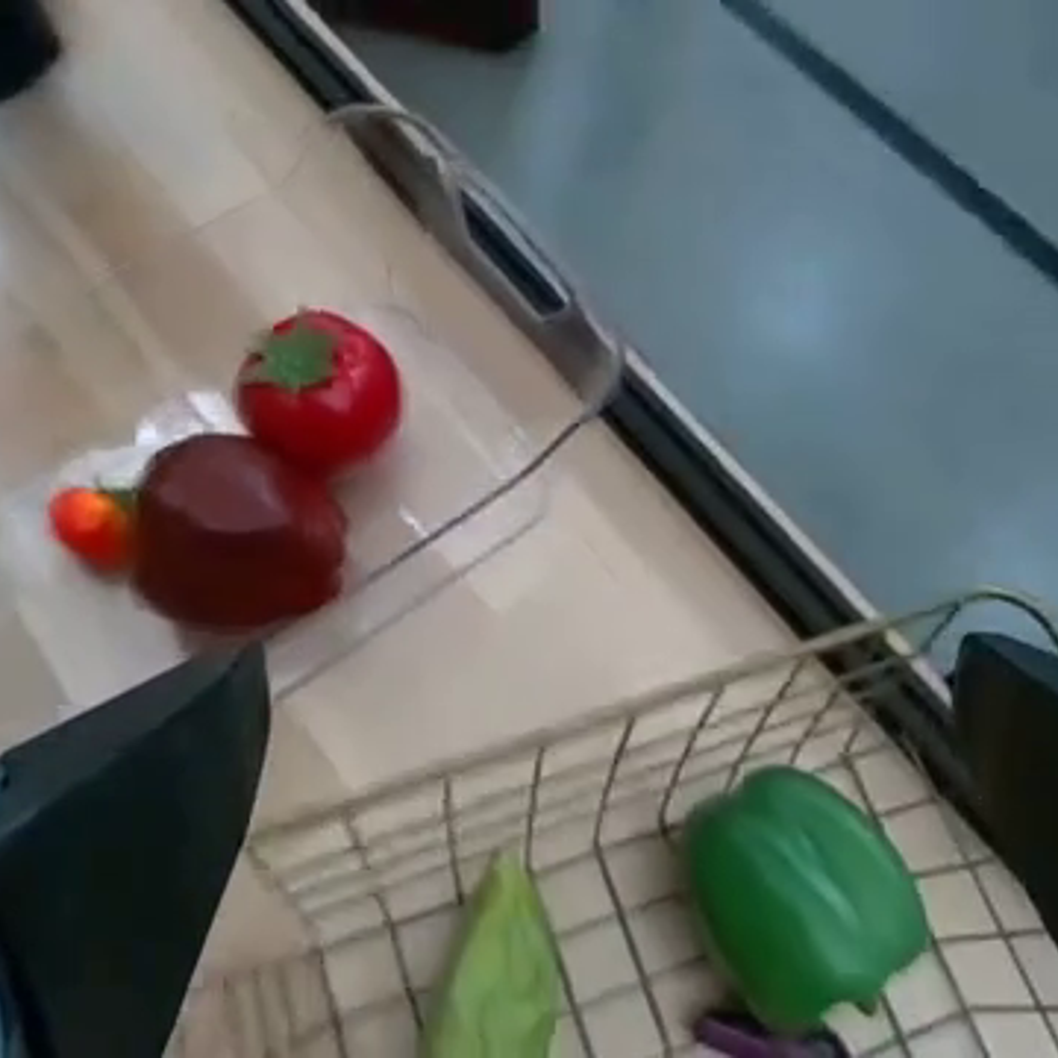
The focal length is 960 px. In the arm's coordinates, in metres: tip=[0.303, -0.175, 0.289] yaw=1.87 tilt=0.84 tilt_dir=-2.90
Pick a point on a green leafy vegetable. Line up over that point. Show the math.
Green leafy vegetable: at (506, 971)
Going straight down, the gripper lands at: (493, 912)
Gap right in the image ~ 0.004 m
Gap up in the image ~ -0.019 m
Image right, in the arm's axes = (cos(yaw), sin(yaw)) = (cos(1.87), sin(1.87)) = (-0.295, 0.956)
Image up, in the arm's axes = (-sin(yaw), cos(yaw)) = (-0.956, -0.295)
Move = gap right * image right + gap up * image up = 0.004 * (-0.295, 0.956) + (-0.019) * (-0.956, -0.295) = (0.017, 0.009) m
Target = tip + move = (0.303, -0.175) + (0.017, 0.009) = (0.320, -0.166) m
Length of the move = sqrt(0.017**2 + 0.009**2) = 0.019 m
Already lined up (within 0.02 m)? 0.019 < 0.02, so yes
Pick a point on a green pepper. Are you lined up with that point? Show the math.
Green pepper: at (803, 889)
Going straight down, the gripper lands at: (493, 912)
Gap right in the image ~ 0.102 m
Gap up in the image ~ 0.005 m
Image right, in the arm's axes = (cos(yaw), sin(yaw)) = (cos(1.87), sin(1.87)) = (-0.295, 0.956)
Image up, in the arm's axes = (-sin(yaw), cos(yaw)) = (-0.956, -0.295)
Move = gap right * image right + gap up * image up = 0.102 * (-0.295, 0.956) + 0.005 * (-0.956, -0.295) = (-0.035, 0.096) m
Target = tip + move = (0.303, -0.175) + (-0.035, 0.096) = (0.268, -0.079) m
Length of the move = sqrt((-0.035)**2 + 0.096**2) = 0.102 m
Lined up (within 0.02 m)? 0.102 >= 0.02, so no
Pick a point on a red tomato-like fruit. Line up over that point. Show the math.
Red tomato-like fruit: at (321, 389)
Going straight down, the gripper lands at: (493, 912)
Gap right in the image ~ -0.072 m
Gap up in the image ~ 0.190 m
Image right, in the arm's axes = (cos(yaw), sin(yaw)) = (cos(1.87), sin(1.87)) = (-0.295, 0.956)
Image up, in the arm's axes = (-sin(yaw), cos(yaw)) = (-0.956, -0.295)
Move = gap right * image right + gap up * image up = -0.072 * (-0.295, 0.956) + 0.190 * (-0.956, -0.295) = (-0.160, -0.125) m
Target = tip + move = (0.303, -0.175) + (-0.160, -0.125) = (0.143, -0.300) m
Length of the move = sqrt((-0.160)**2 + (-0.125)**2) = 0.203 m
Already lined up (within 0.02 m)? 0.203 >= 0.02, so no
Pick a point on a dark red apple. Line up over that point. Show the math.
Dark red apple: at (242, 530)
Going straight down, the gripper lands at: (493, 912)
Gap right in the image ~ -0.095 m
Gap up in the image ~ 0.124 m
Image right, in the arm's axes = (cos(yaw), sin(yaw)) = (cos(1.87), sin(1.87)) = (-0.295, 0.956)
Image up, in the arm's axes = (-sin(yaw), cos(yaw)) = (-0.956, -0.295)
Move = gap right * image right + gap up * image up = -0.095 * (-0.295, 0.956) + 0.124 * (-0.956, -0.295) = (-0.091, -0.127) m
Target = tip + move = (0.303, -0.175) + (-0.091, -0.127) = (0.212, -0.302) m
Length of the move = sqrt((-0.091)**2 + (-0.127)**2) = 0.156 m
Already lined up (within 0.02 m)? 0.156 >= 0.02, so no
